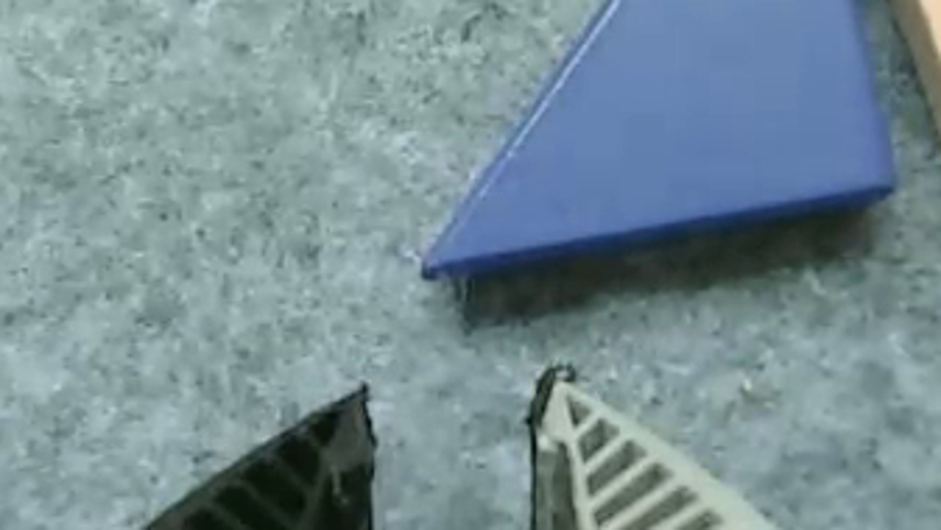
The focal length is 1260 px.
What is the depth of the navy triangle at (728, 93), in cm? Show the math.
True span ≈ 3.2 cm
Opposite edges: (605, 6), (874, 196)
Apparent span = √((874 − 605)² + (196 − 6)²) = 329 px
Distance = focal length × true span / apparent span = 1260 × 3.2 / 329 = 12.3 cm
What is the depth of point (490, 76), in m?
0.138
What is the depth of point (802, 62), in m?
0.125
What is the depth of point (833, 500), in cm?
13.0
